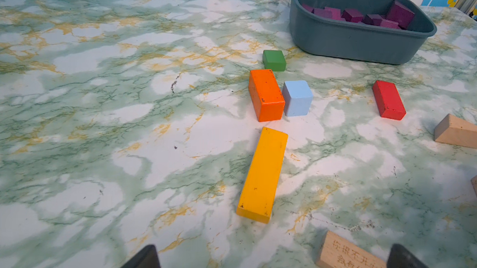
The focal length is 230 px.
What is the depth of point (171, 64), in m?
0.328
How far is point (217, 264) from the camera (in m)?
0.186
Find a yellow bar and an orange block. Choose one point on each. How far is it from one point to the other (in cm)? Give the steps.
Yellow bar: at (258, 193), depth ≈ 21.2 cm
Orange block: at (263, 86), depth ≈ 28.4 cm
Difference in the image plane ≈ 10.2 cm
Depth difference = 28.4 - 21.2 = 7.2 cm
Straight-line distance = sqrt(difference in the image plane^2 + depth difference^2) = sqrt(10.2^2 + 7.2^2) = 12.5 cm
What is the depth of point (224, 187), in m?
0.227
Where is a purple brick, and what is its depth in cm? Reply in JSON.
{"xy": [400, 14], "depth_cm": 44.7}
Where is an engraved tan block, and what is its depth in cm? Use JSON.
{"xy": [351, 264], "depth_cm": 18.7}
